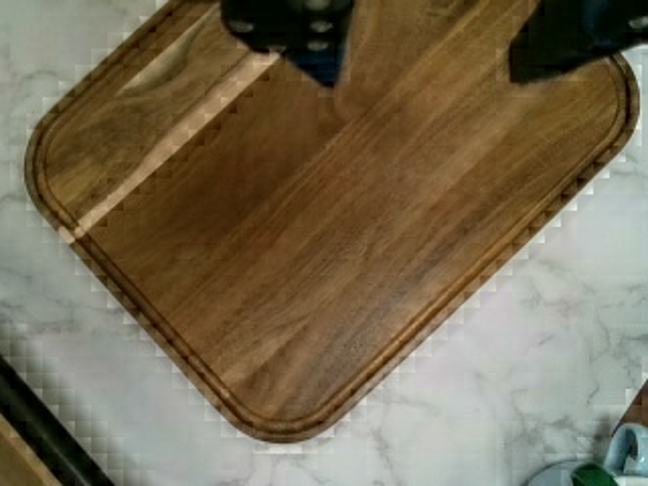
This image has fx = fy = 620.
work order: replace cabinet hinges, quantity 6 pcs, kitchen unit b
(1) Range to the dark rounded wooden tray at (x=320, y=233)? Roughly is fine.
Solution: About 18 in.
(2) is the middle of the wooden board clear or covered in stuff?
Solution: the middle of the board is clear, with nothing sitting on it.
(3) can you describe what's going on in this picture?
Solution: a rounded wooden board with a groove around its edge lies at an angle on a white marble-look surface. two dark gripper fingers poke in from the top, and part of a pale blue cup-like item shows in the bottom right corner.
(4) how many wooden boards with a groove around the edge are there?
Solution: just one
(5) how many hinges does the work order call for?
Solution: 6 pcs
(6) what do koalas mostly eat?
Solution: koalas mostly eat eucalyptus leaves.
